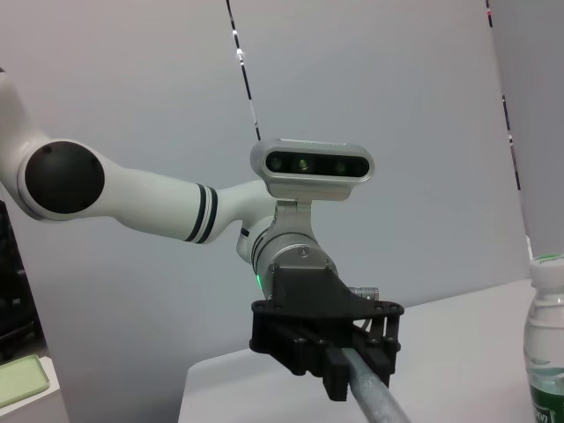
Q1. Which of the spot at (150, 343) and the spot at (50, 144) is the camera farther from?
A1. spot at (150, 343)

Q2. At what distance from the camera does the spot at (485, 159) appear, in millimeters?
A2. 876

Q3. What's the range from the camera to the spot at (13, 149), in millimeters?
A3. 454

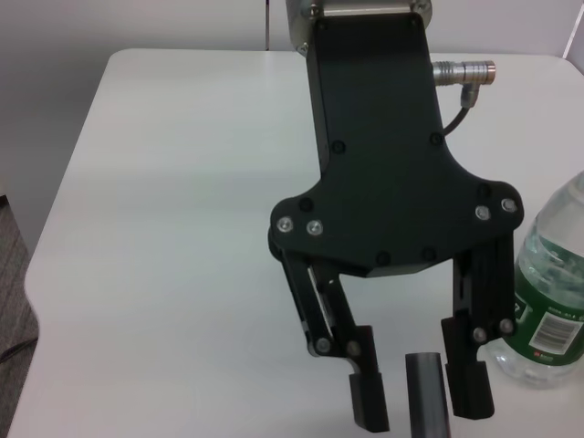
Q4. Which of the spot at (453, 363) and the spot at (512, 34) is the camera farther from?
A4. spot at (512, 34)

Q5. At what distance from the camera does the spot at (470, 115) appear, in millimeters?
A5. 621

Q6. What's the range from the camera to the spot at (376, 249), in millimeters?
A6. 190

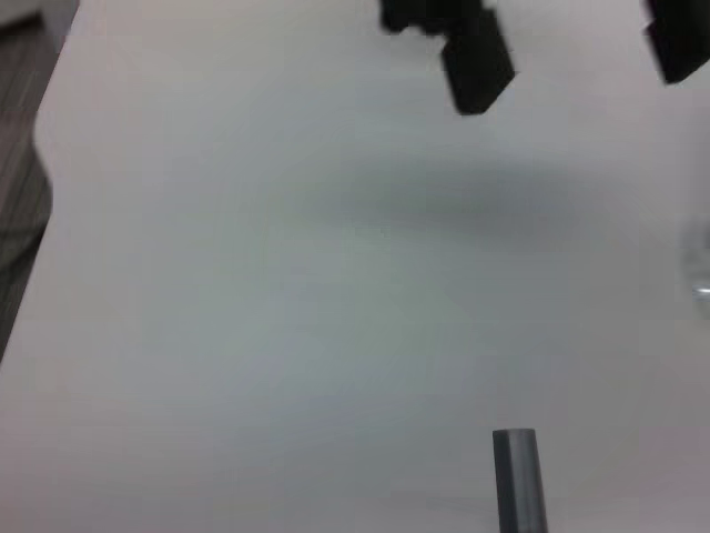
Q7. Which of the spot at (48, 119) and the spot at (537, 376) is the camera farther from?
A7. spot at (48, 119)

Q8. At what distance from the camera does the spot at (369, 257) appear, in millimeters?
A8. 306

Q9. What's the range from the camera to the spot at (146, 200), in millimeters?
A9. 316

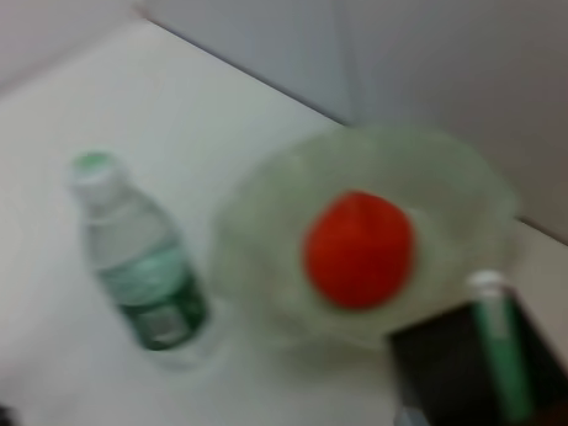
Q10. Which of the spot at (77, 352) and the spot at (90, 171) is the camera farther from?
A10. spot at (77, 352)

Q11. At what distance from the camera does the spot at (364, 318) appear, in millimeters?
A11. 532

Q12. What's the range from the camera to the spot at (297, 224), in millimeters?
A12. 594

